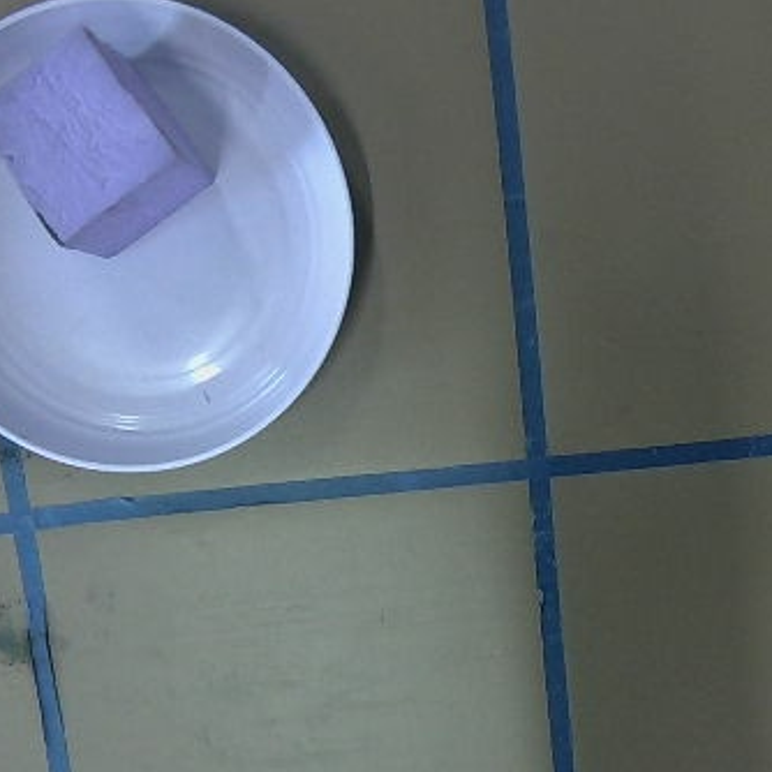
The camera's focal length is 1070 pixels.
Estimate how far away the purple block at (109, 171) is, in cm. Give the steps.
True size ≈ 7.6 cm
Edge pixels: (32, 68), (151, 227)
Size in pixels = √((151 − 32)² + (227 − 68)²) = 199 px
Distance from the camera = focal length × true size ÷ size in pixels = 1070 × 7.6 ÷ 199 = 40.9 cm
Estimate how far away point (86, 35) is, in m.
0.408
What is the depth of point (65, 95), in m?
0.409
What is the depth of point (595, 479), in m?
0.494
